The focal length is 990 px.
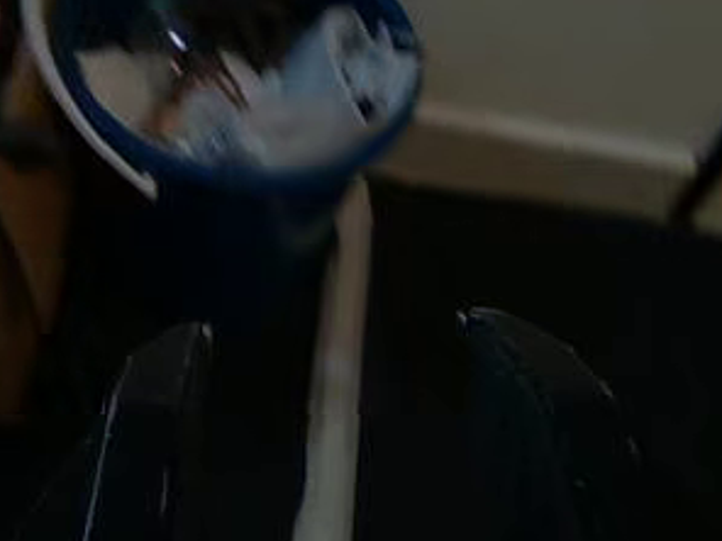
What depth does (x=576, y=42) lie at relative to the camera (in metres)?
0.935

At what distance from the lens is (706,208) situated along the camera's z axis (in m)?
1.097

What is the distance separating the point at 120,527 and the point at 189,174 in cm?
63.2

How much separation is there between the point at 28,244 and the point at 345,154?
0.240 meters

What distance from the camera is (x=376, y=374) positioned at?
90.7 cm

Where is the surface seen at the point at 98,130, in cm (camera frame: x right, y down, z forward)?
(-18.6, -10.0, 68.9)

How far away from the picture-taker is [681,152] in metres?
1.034

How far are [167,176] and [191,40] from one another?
155 millimetres

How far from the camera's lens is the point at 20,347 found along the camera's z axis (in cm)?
79.3

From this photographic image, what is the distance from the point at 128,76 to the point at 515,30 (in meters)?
0.366

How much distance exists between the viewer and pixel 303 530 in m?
0.816

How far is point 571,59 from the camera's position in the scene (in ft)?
3.123

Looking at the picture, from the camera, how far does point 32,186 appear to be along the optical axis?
27.46 inches

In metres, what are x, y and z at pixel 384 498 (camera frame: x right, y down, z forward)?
(0.018, 0.188, 0.845)

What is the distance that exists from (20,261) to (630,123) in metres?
0.617

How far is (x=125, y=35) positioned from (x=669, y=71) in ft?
1.663

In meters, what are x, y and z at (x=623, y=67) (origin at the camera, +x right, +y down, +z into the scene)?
(0.245, -0.193, 0.954)

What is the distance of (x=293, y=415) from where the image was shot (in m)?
0.871
